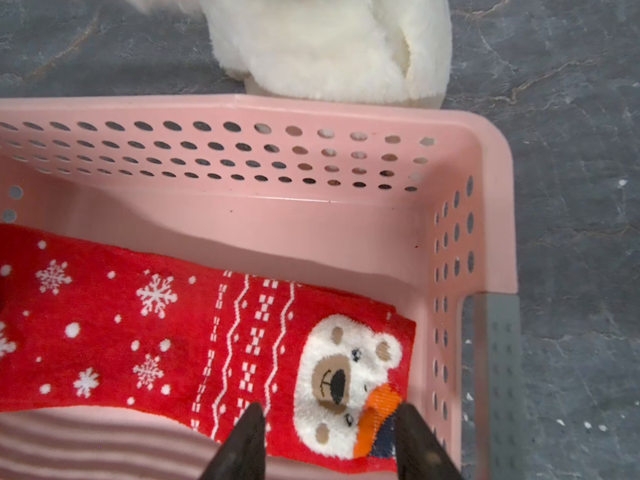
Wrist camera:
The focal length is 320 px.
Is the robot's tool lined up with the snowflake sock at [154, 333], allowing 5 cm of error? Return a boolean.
False
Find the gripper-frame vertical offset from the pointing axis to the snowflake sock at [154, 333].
Down: 38 mm.
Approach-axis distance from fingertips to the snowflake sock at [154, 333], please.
73 mm.
